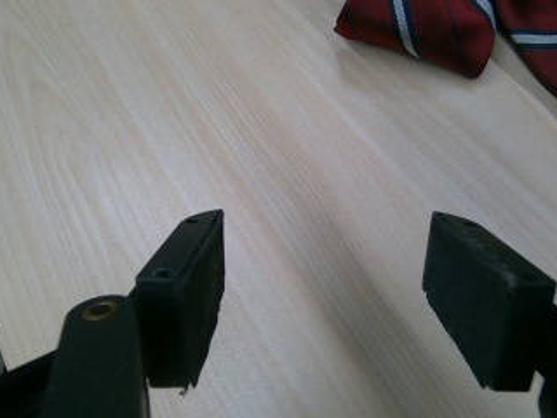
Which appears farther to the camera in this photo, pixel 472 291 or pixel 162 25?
pixel 162 25

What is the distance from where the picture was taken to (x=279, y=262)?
158 mm

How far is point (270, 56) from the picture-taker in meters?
0.18

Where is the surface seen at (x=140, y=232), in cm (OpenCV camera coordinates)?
(-6.3, 1.1, 17.3)

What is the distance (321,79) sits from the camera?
17.4 centimetres

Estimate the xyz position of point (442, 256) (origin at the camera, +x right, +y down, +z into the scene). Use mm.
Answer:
(41, 12, 93)

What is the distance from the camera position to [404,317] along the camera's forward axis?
0.14 metres

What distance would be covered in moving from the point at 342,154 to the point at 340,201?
0.02 meters

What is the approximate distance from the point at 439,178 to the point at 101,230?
15.2cm

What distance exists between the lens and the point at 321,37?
17.9 cm

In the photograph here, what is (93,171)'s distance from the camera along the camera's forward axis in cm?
18.6

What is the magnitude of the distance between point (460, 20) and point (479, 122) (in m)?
0.04

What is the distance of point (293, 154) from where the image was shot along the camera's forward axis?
0.17 meters

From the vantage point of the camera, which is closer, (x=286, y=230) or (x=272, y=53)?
(x=286, y=230)

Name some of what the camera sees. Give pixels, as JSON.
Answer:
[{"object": "red tie", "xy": [521, 33]}]

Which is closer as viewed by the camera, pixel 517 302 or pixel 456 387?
pixel 517 302

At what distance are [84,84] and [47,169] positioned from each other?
0.159ft

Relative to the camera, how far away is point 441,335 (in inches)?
5.48
